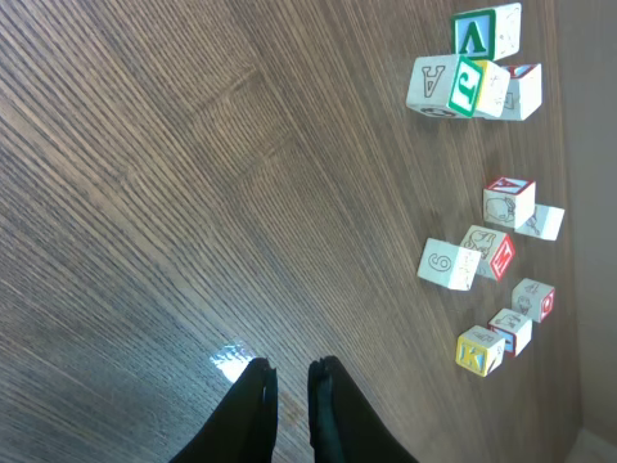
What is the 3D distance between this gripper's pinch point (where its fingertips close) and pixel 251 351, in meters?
0.138

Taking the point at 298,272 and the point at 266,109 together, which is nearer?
the point at 266,109

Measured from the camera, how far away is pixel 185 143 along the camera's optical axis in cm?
17.6

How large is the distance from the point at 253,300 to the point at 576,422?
838 mm

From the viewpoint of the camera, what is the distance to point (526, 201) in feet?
1.102

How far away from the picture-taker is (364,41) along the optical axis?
0.744 ft

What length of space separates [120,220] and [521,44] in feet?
1.075

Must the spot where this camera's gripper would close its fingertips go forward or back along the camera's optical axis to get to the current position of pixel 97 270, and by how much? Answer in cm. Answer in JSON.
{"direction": "forward", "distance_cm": 6.9}

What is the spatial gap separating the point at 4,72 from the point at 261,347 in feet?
0.555

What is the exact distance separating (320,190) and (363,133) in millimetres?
44

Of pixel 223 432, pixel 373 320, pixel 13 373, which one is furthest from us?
pixel 373 320

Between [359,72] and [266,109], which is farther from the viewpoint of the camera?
[359,72]

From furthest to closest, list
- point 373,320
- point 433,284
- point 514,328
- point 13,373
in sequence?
point 514,328, point 433,284, point 373,320, point 13,373

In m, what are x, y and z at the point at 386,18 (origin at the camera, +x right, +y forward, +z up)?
(0.043, 0.233, 0.118)

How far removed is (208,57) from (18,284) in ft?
0.378

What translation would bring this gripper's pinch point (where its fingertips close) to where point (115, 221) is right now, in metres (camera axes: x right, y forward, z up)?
(-0.074, 0.070, 0.038)

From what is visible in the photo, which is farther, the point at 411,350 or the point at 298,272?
the point at 411,350

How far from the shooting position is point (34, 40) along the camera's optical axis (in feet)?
0.441

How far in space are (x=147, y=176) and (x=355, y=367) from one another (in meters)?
0.196

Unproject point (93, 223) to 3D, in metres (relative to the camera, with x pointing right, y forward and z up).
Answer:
(-0.084, 0.160, 0.003)

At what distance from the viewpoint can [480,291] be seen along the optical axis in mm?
388

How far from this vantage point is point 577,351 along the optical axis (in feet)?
2.186

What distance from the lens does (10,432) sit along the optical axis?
0.158 metres

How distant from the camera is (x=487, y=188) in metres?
0.346

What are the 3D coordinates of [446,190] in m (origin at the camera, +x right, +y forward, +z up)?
(0.103, 0.313, 0.030)

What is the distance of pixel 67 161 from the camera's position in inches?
5.86

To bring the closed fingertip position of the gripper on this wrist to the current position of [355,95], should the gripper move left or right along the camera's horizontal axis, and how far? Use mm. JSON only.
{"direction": "right", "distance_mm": 29}
